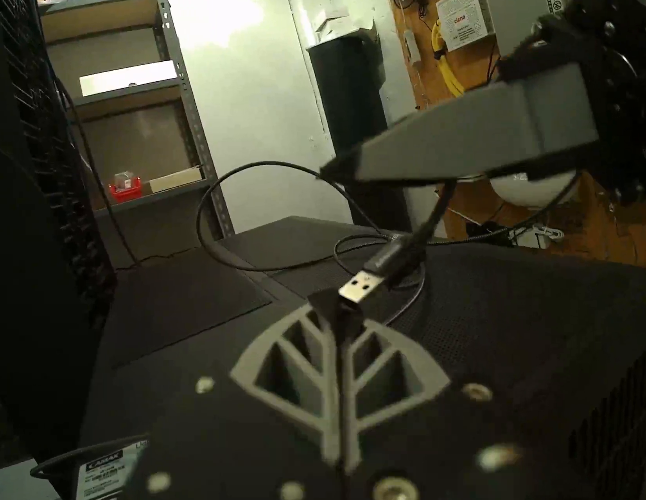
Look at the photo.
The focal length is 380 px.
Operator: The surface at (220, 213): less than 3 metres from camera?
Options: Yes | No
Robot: Yes
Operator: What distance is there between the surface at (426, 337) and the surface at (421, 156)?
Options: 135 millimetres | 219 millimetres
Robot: 135 millimetres
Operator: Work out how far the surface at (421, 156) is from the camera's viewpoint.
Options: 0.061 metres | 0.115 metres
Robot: 0.115 metres
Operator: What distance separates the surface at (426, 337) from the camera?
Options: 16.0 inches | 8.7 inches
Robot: 8.7 inches
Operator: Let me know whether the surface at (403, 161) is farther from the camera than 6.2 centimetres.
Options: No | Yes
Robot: Yes
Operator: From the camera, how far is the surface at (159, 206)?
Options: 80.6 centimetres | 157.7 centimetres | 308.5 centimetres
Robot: 157.7 centimetres
